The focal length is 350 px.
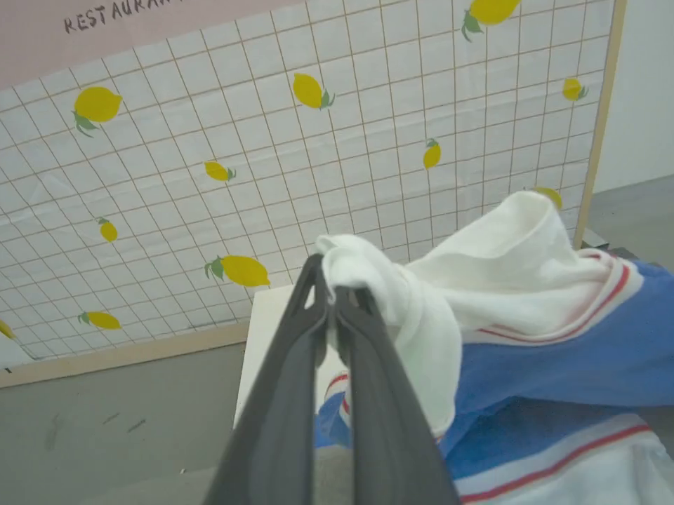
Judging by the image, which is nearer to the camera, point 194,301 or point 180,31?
point 180,31

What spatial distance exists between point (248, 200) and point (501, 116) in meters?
0.449

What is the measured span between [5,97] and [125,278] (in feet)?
1.177

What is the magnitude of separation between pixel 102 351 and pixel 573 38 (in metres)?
1.106

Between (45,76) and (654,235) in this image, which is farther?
(654,235)

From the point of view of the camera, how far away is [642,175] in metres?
0.869

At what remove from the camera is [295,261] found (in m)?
0.678

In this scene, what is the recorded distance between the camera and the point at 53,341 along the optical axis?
741 mm

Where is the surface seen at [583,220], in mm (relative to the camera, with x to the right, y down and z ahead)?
(495, -65, 702)

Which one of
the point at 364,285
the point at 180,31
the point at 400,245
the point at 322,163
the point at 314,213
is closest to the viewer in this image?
the point at 364,285

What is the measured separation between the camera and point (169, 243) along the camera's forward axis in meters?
0.626

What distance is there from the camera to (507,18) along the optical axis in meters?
0.483

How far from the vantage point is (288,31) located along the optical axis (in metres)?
0.459

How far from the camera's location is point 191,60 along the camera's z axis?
18.15 inches

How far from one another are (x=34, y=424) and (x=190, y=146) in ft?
2.506

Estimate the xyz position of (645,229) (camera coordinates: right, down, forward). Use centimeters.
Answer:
(73.4, -5.6, 82.5)

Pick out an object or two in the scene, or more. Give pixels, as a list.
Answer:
- T-shirt (643,343)

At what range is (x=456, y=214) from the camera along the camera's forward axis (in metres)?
0.661
